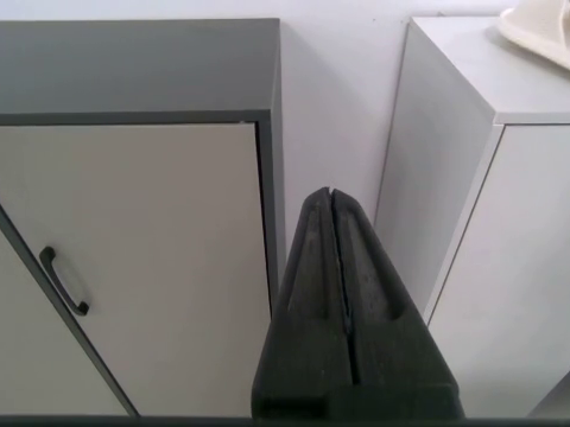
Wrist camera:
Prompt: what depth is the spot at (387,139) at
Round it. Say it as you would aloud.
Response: fifty-eight centimetres

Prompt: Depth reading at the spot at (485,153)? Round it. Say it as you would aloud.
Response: thirty-one centimetres

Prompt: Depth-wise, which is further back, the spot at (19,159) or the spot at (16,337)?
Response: the spot at (16,337)

